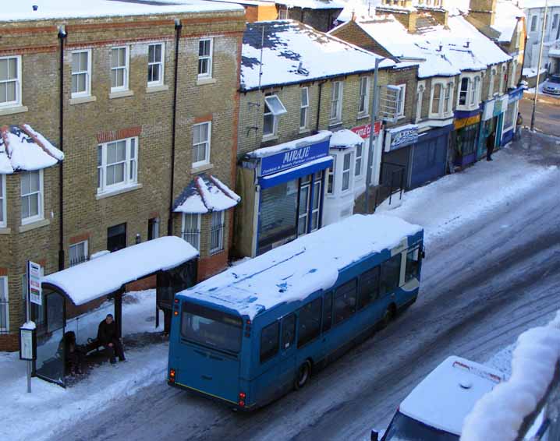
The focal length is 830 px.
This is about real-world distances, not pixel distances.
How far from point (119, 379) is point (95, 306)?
13.6 feet

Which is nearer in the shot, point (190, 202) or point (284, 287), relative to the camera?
point (284, 287)

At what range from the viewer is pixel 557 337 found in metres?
2.93

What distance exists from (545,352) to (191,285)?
20410 millimetres

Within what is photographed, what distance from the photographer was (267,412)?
19.0 m

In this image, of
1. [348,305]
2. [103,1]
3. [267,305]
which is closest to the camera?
[267,305]

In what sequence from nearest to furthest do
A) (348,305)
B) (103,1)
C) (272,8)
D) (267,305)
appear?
1. (267,305)
2. (348,305)
3. (103,1)
4. (272,8)

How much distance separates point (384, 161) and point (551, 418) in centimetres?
3690

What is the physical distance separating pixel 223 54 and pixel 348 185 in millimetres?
9777

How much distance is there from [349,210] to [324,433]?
695 inches

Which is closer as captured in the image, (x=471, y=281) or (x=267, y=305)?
(x=267, y=305)

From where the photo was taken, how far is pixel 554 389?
2.80 meters

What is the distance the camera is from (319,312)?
65.9 feet

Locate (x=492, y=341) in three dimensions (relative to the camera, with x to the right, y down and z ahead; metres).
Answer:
(6.03, 3.44, 23.58)

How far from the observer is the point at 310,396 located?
19.9m

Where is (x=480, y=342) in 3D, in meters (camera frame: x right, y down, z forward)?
(5.67, 3.45, 23.50)

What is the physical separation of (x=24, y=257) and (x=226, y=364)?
6.48m

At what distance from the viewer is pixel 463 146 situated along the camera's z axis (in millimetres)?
46812

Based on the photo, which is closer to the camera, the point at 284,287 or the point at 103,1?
the point at 284,287

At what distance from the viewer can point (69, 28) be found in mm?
21219

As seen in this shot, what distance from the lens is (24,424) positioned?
17.4 metres

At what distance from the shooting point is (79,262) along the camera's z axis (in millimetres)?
23438

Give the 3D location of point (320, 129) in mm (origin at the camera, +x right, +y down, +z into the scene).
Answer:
(1618, -3660, 33500)
